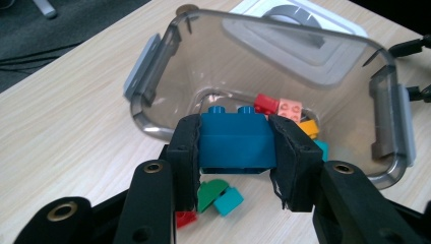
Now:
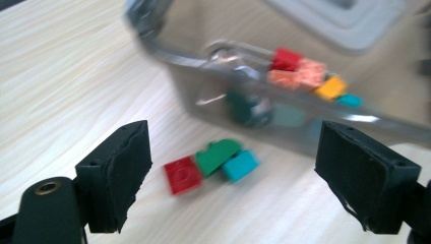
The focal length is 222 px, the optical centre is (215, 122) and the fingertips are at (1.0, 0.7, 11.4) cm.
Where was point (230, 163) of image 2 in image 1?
[219, 199]
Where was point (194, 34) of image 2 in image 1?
[183, 84]
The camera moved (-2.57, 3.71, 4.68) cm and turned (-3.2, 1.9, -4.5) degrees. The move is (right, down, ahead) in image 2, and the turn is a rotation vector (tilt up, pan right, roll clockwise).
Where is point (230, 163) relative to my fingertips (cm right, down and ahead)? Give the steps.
Same point in image 1: (219, 199)
Lens distortion: small
With the camera's turn undone = (219, 199) rotated by (3.2, -1.9, 4.5) degrees = (206, 185)
Parallax in x = 206 - 230 = -24 px
Pixels from centre = 206 - 215 = -9 px
Depth = (focal length * move right - pixels from centre * move ahead) / parallax = (222 * (-2.57) - (-9) * 4.68) / (-24) = (-570.54 - (-42.12)) / (-24) = -528.42 / (-24) = 22.0 cm
Right of the camera = (x - centre x) * depth / focal length = (230 - 215) * 22.0 / 222 = 1.5 cm
Down from the camera = (y - centre y) * depth / focal length = (163 - 122) * 22.0 / 222 = 4.1 cm
Offset = (right, down, depth) - fingertips = (1.5, 4.1, 22.0) - (1.0, 0.7, 11.4) = (0.5, 3.4, 10.6) cm
Between the fingers? no
